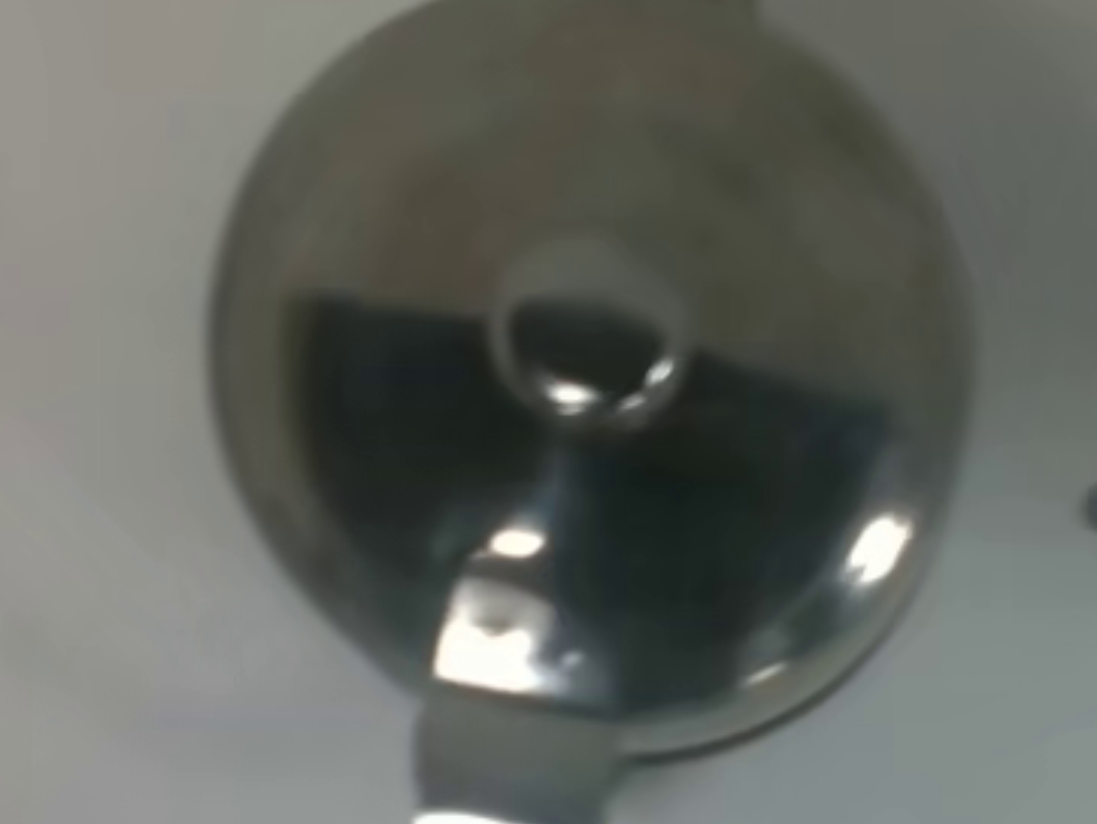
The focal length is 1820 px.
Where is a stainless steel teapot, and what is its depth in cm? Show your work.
Pixel: (598, 310)
Opposite edges: (310, 595), (963, 290)
Span in pixels = √((963 - 310)² + (595 - 290)²) = 721 px
Real span ≈ 7.0 cm
Depth = focal length × real span / span in pixels = 1820 × 7.0 / 721 = 17.7 cm
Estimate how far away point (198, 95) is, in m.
0.263
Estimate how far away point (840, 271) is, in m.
0.174
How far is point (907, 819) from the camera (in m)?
0.265
